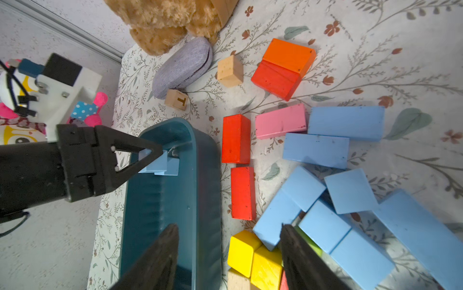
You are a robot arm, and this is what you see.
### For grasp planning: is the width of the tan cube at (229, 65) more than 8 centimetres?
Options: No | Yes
No

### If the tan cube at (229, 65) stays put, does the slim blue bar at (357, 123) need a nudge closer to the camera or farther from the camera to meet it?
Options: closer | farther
farther

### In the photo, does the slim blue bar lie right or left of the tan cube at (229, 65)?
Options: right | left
right

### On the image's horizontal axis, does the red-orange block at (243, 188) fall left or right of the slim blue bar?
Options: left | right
left

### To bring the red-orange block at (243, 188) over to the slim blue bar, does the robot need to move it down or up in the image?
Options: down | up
up

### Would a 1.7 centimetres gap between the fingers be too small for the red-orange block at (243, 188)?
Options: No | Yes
Yes

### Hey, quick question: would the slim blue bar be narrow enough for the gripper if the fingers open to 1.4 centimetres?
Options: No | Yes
No

